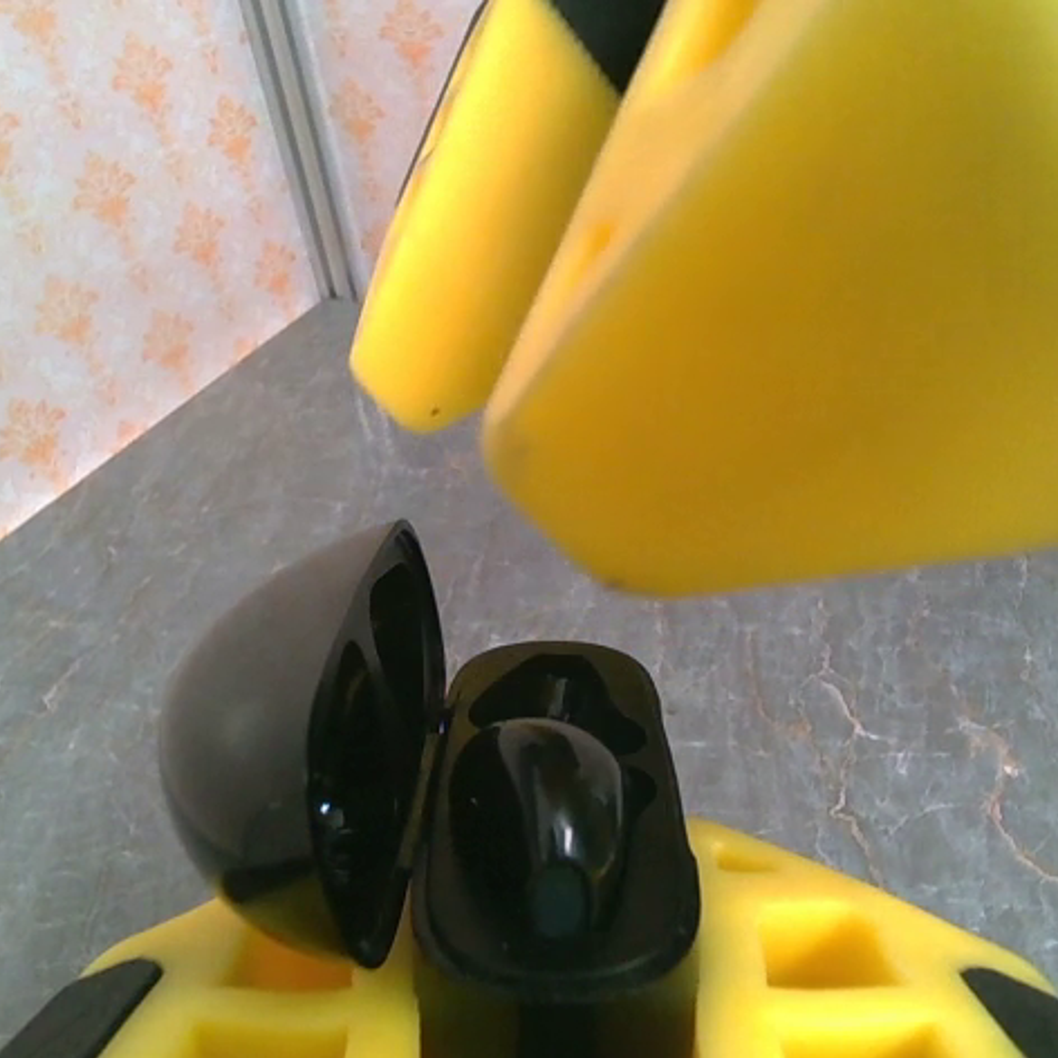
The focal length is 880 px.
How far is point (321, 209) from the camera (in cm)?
82.5
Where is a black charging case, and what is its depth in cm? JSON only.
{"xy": [335, 778], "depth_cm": 5.7}
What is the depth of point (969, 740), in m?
0.406
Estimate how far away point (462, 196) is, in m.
0.119
